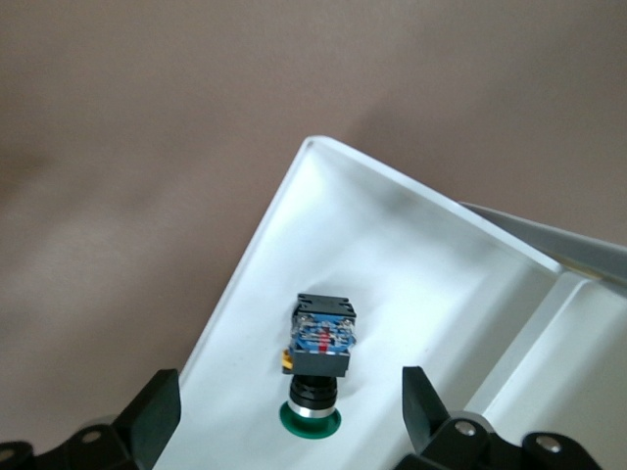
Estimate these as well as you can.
- Depth reading at pixel x=516, y=424? [cm]
= 18.8
- How far is pixel x=426, y=272 to pixel x=191, y=320? [cm]
= 19.8
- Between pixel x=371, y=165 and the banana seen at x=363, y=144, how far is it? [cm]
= can't see any banana
